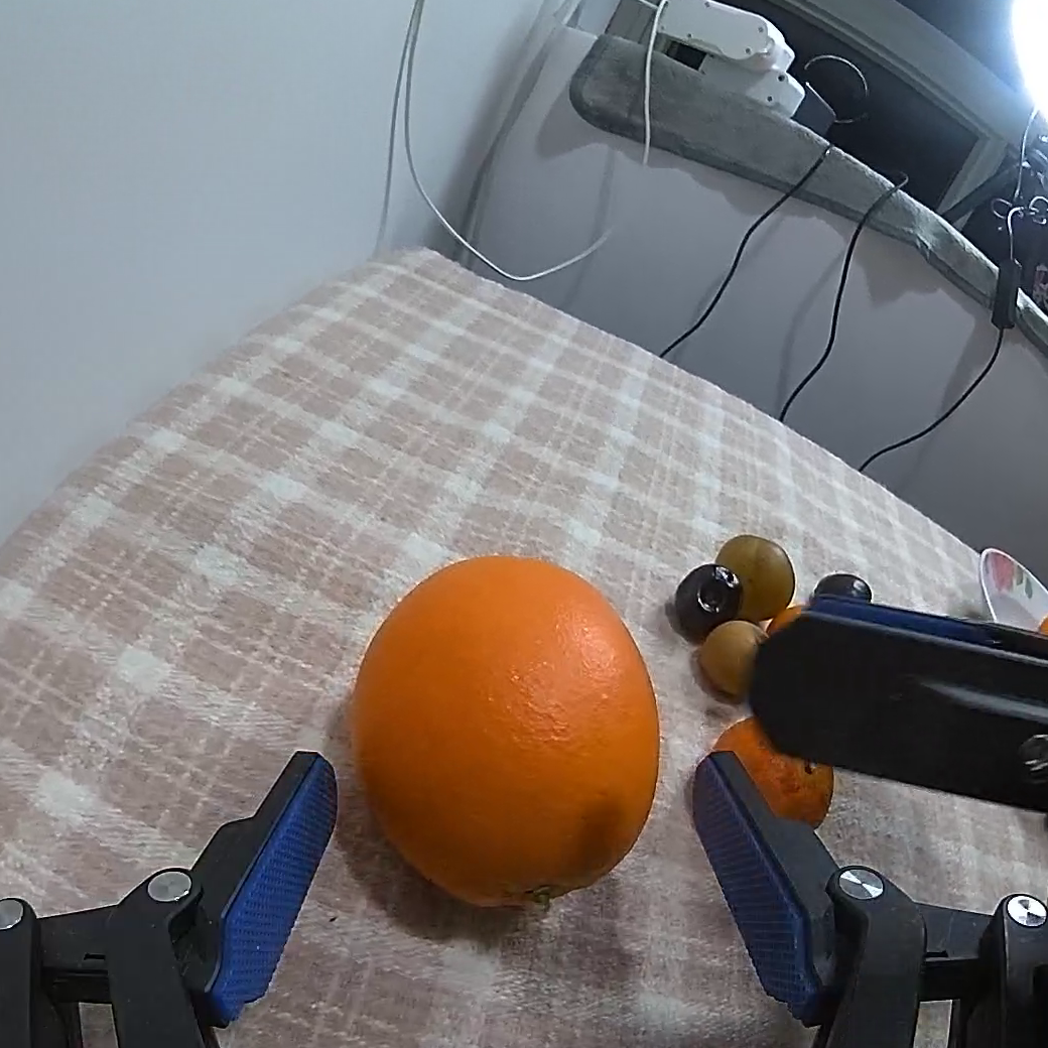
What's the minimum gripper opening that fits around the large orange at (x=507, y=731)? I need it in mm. Roughly 60 millimeters.
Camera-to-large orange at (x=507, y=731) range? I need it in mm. Roughly 102 millimeters.
